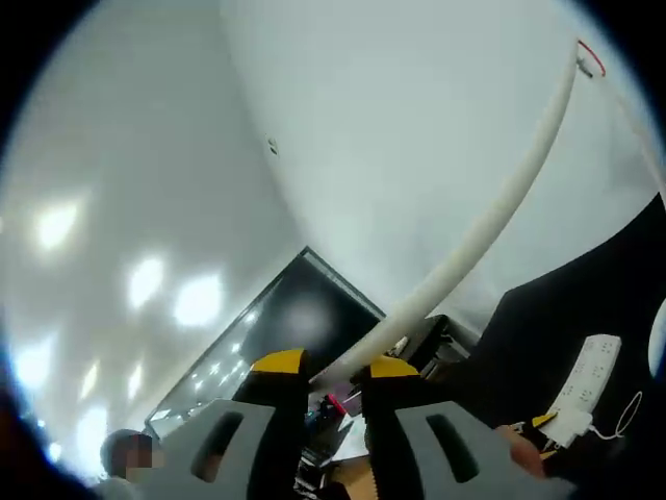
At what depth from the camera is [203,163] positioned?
118.3 centimetres

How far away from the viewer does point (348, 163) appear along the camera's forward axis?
93.1 centimetres

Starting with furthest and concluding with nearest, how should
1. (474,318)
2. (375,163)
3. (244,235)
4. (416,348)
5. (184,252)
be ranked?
(244,235) > (184,252) > (416,348) > (474,318) > (375,163)

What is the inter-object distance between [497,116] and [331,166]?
0.828 meters

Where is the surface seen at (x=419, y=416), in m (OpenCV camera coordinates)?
(0.027, 0.052, 0.051)

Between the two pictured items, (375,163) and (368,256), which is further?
(368,256)

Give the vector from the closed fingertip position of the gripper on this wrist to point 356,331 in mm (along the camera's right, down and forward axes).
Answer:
(57, 200, 538)

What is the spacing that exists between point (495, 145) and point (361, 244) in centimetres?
117.9

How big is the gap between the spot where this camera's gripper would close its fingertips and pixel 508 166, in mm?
564

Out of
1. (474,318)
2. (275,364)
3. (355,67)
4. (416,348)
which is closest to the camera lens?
(275,364)

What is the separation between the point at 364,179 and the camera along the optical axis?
3.072ft

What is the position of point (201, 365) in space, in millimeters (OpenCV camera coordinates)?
(-1932, 1642, 2438)

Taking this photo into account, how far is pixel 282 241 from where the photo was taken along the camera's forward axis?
2.481m

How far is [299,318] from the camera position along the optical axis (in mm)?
737

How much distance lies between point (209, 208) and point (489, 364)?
1.835 m

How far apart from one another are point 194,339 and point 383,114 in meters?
2.841

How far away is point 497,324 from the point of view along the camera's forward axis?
56.4 cm

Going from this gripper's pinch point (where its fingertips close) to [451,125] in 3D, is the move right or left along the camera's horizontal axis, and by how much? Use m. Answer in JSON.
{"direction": "right", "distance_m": 0.291}

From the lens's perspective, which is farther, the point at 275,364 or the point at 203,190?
the point at 203,190

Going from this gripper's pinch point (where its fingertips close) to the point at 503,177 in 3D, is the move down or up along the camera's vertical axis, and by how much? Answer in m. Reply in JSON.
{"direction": "up", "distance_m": 0.249}

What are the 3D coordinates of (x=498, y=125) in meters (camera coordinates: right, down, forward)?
(0.376, -0.289, 0.335)

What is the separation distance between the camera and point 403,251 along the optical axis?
115.8 cm

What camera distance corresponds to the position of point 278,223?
2238mm

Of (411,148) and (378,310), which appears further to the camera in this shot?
(378,310)

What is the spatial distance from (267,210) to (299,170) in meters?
0.789

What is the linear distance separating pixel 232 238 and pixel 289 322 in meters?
1.377

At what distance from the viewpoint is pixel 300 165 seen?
4.191 ft
